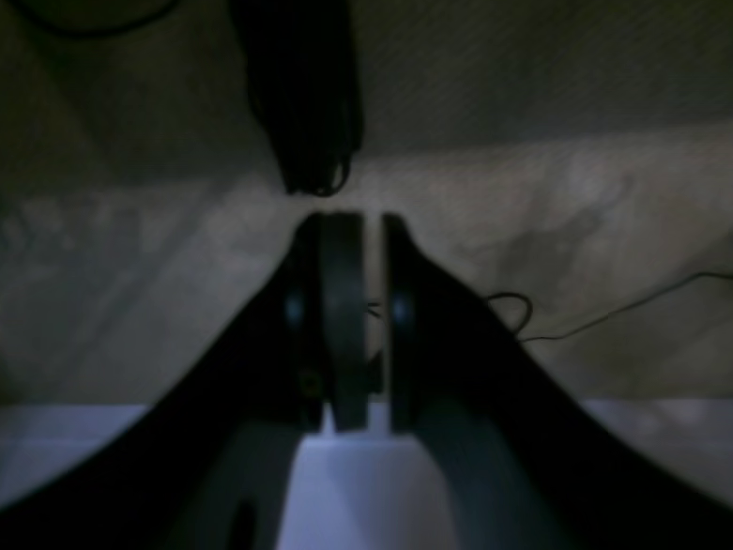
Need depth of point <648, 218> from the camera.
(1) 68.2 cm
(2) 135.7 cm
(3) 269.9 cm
1
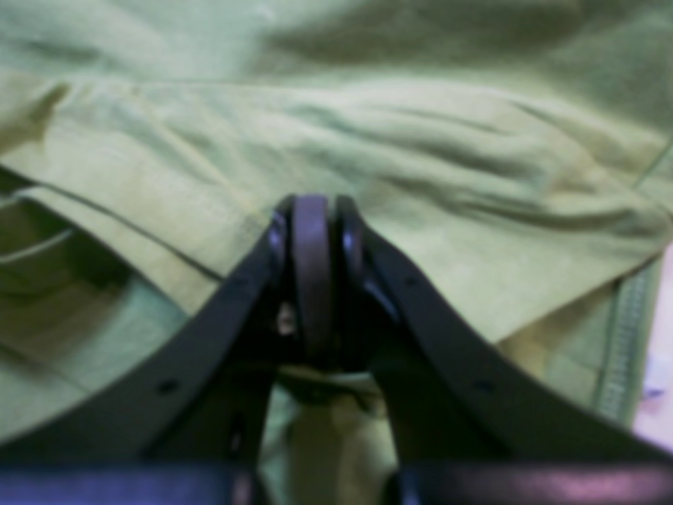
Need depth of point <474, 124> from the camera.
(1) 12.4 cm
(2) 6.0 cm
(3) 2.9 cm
1
